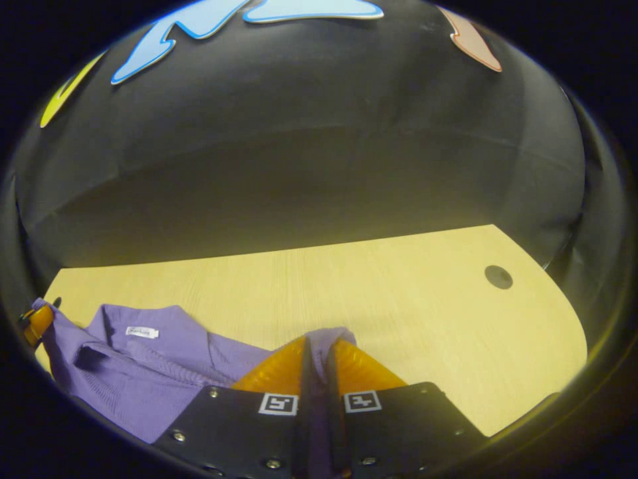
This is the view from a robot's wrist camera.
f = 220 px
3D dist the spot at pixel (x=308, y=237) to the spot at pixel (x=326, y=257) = 4 cm
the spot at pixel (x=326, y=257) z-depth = 29 cm
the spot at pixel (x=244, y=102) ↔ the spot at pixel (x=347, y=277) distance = 26 cm
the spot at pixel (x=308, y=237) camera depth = 30 cm
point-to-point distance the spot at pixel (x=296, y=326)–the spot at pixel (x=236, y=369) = 8 cm
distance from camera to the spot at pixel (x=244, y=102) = 17 cm
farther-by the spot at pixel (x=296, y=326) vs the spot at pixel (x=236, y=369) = 5 cm
